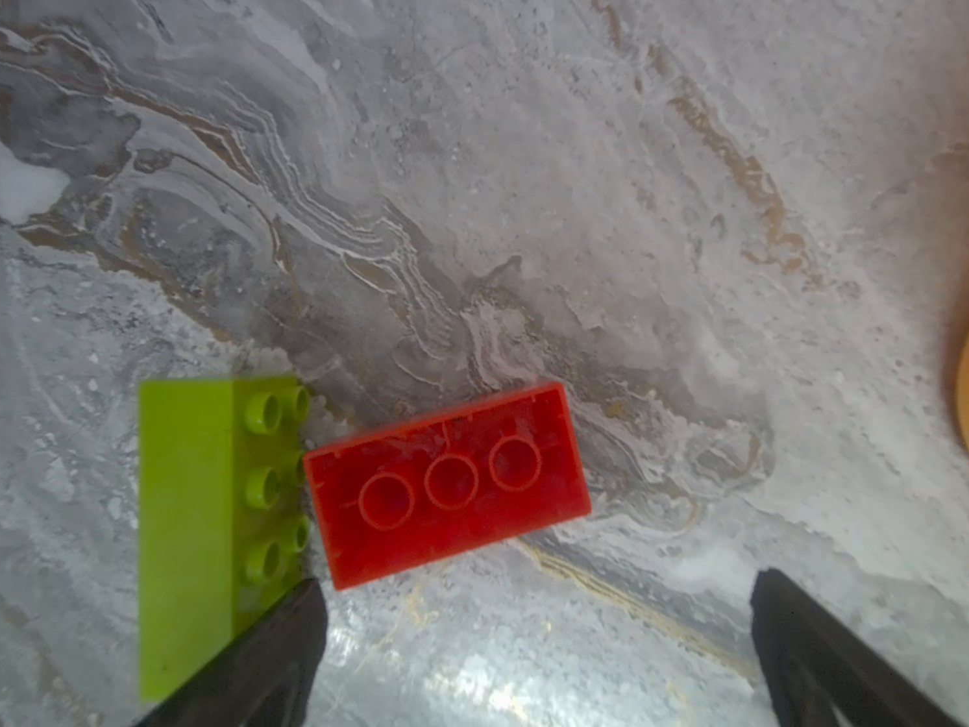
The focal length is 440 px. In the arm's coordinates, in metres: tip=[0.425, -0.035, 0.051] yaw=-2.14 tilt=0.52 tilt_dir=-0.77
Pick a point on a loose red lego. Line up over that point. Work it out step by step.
Loose red lego: pixel (446, 487)
Where the gripper would land: (527, 532)
Offset right in the image ≈ -0.022 m
Offset up in the image ≈ 0.017 m
Image right, in the arm's axes = (cos(yaw), sin(yaw)) = (cos(-2.14), sin(-2.14)) = (-0.539, -0.842)
Image up, in the arm's axes = (-sin(yaw), cos(yaw)) = (0.842, -0.539)
Move = offset right * image right + offset up * image up = -0.022 * (-0.539, -0.842) + 0.017 * (0.842, -0.539) = (0.026, 0.009) m
Target = tip + move = (0.425, -0.035) + (0.026, 0.009) = (0.451, -0.026) m
Distance to move = sqrt(0.026^2 + 0.009^2) = 0.028 m
Already lined up (within 0.02 m)? 0.028 >= 0.02, so no
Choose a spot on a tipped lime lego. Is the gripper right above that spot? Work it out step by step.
Tipped lime lego: pixel (196, 528)
Where the gripper would land: (527, 532)
Offset right in the image ≈ -0.072 m
Offset up in the image ≈ 0.014 m
Image right, in the arm's axes = (cos(yaw), sin(yaw)) = (cos(-2.14), sin(-2.14)) = (-0.539, -0.842)
Image up, in the arm's axes = (-sin(yaw), cos(yaw)) = (0.842, -0.539)
Move = offset right * image right + offset up * image up = -0.072 * (-0.539, -0.842) + 0.014 * (0.842, -0.539) = (0.051, 0.053) m
Target = tip + move = (0.425, -0.035) + (0.051, 0.053) = (0.476, 0.018) m
Distance to move = sqrt(0.051^2 + 0.053^2) = 0.074 m
Lined up (within 0.02 m)? 0.074 >= 0.02, so no
